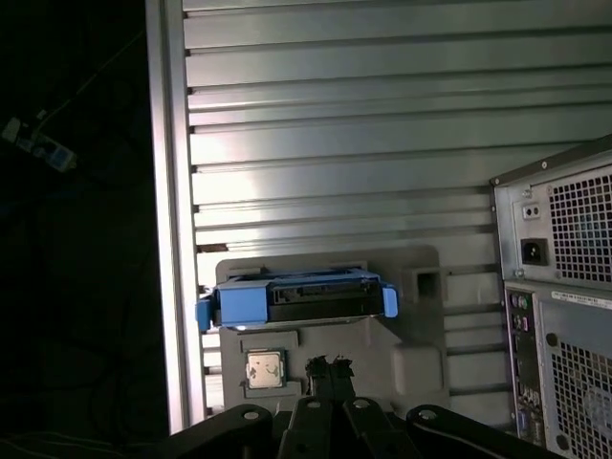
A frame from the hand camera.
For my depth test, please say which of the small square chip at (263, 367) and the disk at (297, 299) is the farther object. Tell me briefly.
The small square chip, I'd say.
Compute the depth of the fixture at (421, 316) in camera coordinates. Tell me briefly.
That's 36.9 centimeters.
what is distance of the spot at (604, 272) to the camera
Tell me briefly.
Depth: 26.1 centimeters.
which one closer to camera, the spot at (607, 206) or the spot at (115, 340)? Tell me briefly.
The spot at (607, 206) is the nearer one.
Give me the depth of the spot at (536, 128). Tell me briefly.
Looks like 38.4 centimeters.
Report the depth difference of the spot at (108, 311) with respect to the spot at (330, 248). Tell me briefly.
Something like 79.6 centimeters.
